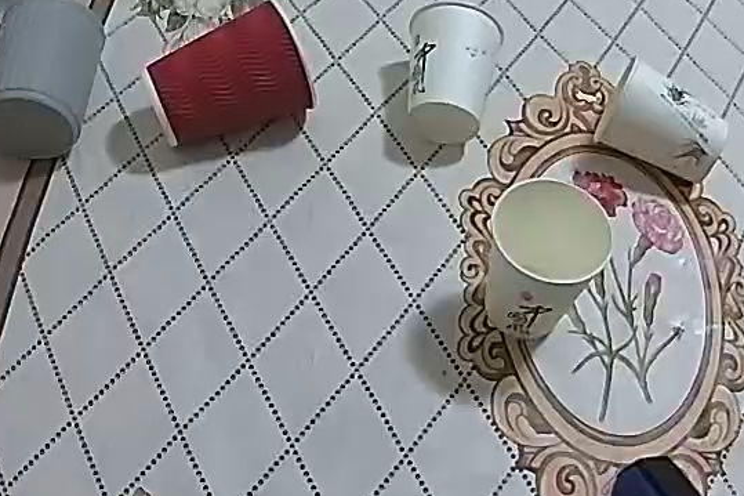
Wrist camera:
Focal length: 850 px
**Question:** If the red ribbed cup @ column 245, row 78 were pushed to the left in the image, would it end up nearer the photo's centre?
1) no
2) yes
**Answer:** 1

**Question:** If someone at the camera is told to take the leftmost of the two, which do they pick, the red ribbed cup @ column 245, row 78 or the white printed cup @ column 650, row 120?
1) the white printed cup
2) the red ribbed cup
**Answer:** 2

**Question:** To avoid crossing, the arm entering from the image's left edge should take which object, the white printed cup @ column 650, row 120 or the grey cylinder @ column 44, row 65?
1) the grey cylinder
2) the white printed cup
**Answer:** 1

